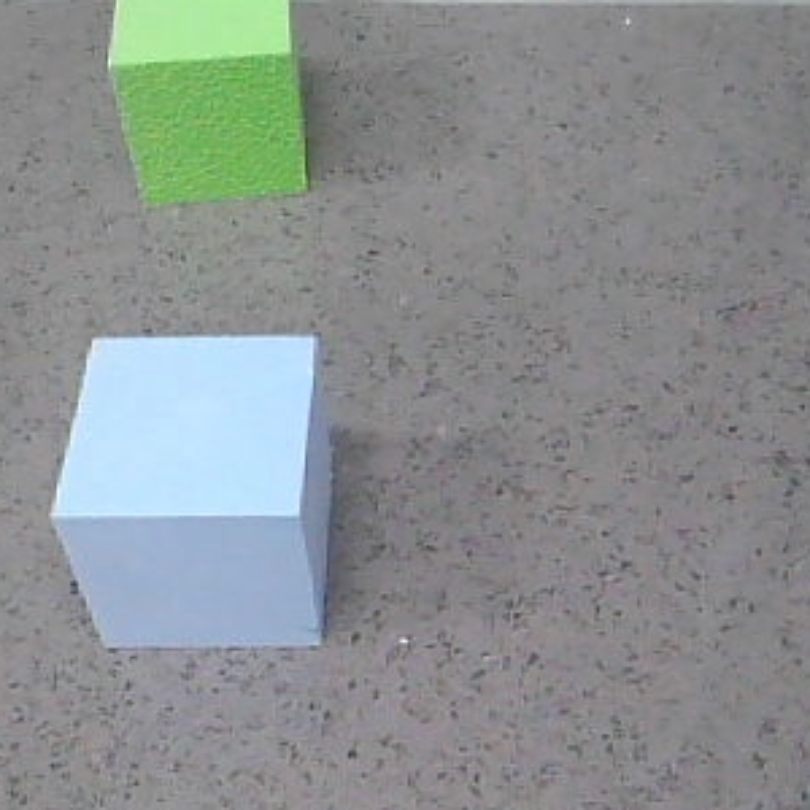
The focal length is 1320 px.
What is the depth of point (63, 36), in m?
0.56
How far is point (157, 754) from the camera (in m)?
0.34
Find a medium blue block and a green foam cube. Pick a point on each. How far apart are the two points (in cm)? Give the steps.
Medium blue block: at (193, 481), depth ≈ 32.0 cm
Green foam cube: at (206, 58), depth ≈ 44.0 cm
Offset in the image plane ≈ 13.6 cm
Depth offset = 44.0 - 32.0 = 12.0 cm
Total distance = sqrt(offset in the image plane^2 + depth offset^2) = sqrt(13.6^2 + 12.0^2) = 18.1 cm
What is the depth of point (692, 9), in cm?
55.4
